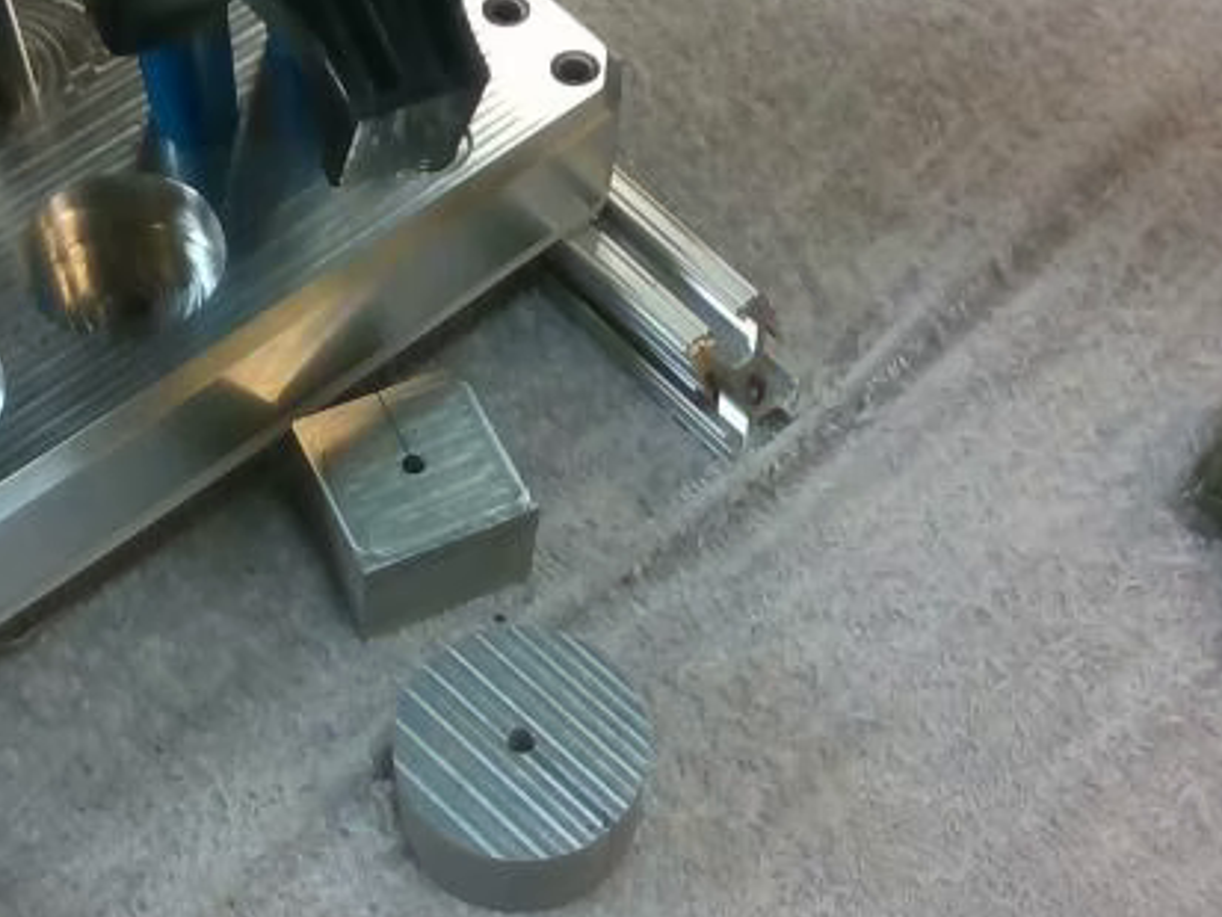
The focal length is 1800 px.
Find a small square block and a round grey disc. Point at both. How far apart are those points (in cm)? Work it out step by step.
Small square block: pixel (418, 504), depth ≈ 36.4 cm
Round grey disc: pixel (525, 761), depth ≈ 34.0 cm
Difference in the image plane ≈ 5.5 cm
Depth difference = 36.4 - 34.0 = 2.4 cm
Total distance = √(difference in the image plane² + depth difference²) = √(5.5² + 2.4²) = 6.0 cm
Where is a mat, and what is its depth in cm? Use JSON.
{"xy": [977, 628], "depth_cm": 38.6}
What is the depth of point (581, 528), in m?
0.396
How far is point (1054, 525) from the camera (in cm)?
39.7
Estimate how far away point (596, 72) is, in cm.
38.1
